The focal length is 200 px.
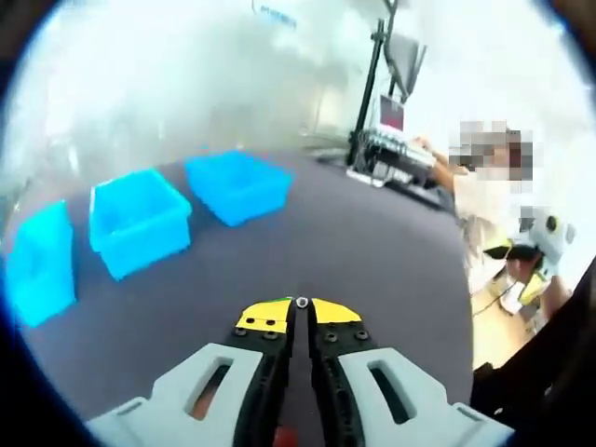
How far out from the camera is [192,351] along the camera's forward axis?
10.6 cm

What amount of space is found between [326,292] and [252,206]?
155 millimetres

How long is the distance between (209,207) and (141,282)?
0.163 metres

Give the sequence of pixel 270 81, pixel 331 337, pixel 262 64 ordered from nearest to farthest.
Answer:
pixel 331 337 < pixel 262 64 < pixel 270 81

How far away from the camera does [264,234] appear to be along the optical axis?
10.15 inches

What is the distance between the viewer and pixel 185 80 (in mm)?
352

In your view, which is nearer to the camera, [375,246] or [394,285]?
[394,285]

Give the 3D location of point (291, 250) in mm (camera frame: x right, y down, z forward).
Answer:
(-16, 43, 240)

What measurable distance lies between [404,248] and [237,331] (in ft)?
0.968

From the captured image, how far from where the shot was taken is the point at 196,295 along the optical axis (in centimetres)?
15.3

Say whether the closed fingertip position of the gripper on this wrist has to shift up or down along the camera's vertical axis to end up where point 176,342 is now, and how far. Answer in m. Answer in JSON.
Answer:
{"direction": "down", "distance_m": 0.049}

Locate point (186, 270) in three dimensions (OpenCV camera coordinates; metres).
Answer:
(-0.122, 0.057, 0.174)

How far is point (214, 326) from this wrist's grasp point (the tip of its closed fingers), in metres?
0.082

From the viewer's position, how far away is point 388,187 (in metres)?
0.563

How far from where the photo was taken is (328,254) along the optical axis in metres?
0.246

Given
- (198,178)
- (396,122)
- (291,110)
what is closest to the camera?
(198,178)

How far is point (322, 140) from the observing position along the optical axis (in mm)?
1031

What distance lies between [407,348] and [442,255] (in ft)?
0.741

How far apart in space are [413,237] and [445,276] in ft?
0.340

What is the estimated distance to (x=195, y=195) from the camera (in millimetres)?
311

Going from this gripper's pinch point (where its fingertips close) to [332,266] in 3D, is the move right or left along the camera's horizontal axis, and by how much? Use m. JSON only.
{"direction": "right", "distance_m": 0.037}

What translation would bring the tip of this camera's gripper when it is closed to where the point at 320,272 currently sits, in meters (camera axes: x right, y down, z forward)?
(0.021, 0.014, 0.093)

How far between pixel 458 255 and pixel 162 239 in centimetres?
48.0

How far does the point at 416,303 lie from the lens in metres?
0.191

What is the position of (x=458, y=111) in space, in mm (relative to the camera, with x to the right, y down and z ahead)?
(2475, -1671, 2106)

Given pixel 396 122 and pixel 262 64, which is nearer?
pixel 262 64

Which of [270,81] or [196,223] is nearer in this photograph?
[196,223]
